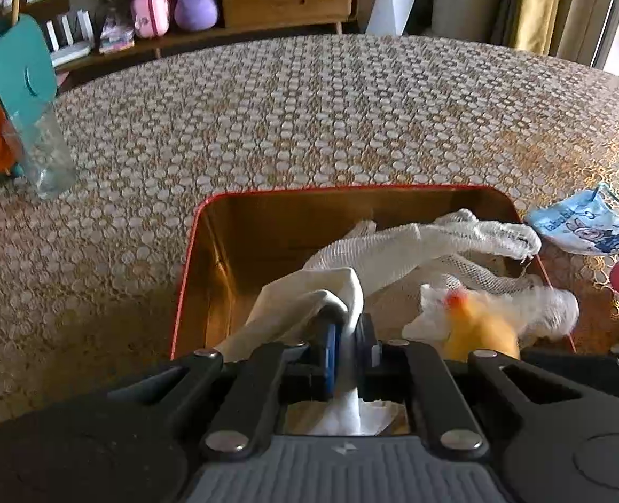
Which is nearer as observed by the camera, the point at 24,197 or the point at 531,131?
the point at 24,197

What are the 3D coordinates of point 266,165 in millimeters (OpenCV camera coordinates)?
(-37, -72, 330)

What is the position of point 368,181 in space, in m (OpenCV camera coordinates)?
(0.047, -0.056, 0.315)

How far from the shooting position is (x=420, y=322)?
0.528ft

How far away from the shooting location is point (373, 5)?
137.6 cm

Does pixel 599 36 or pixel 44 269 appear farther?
pixel 599 36

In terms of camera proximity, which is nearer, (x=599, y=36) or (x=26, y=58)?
(x=26, y=58)

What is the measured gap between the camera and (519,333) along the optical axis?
6.01 inches

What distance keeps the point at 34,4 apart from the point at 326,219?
173.0 centimetres

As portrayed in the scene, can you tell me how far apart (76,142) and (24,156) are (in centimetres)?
9.7

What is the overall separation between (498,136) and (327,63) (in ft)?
0.728

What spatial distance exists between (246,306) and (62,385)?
13.6 cm

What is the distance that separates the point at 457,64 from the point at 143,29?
1.296m

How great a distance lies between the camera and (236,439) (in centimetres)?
6.2

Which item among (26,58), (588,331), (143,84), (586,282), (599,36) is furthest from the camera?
(599,36)

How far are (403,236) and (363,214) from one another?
0.042 m

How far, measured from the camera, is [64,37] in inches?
50.63

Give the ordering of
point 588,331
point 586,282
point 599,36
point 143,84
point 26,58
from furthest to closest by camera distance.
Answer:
point 599,36 → point 143,84 → point 26,58 → point 586,282 → point 588,331

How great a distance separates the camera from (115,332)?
9.26 inches

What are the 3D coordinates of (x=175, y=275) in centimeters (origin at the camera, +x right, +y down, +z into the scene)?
(-9.2, 1.7, 26.3)

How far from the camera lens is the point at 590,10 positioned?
1.068 meters

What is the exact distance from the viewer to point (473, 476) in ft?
0.167

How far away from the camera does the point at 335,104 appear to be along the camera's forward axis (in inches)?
15.24
